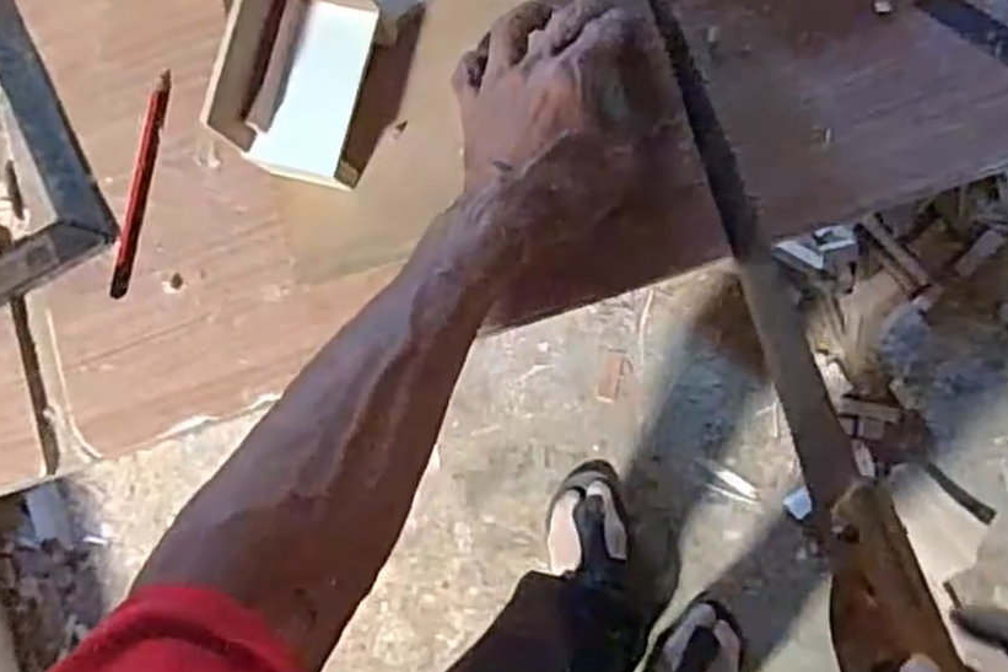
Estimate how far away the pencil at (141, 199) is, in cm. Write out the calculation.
Opposite edges: (164, 72), (115, 300)
Real size parallel to the image plane ~ 14.1 cm
Apparent size = sqrt((164 - 115)**2 + (300 - 72)**2) = 233 px
Focal length ~ 960 px
Depth = focal length * real size / apparent size = 960 * 14.1 / 233 = 58.1 cm
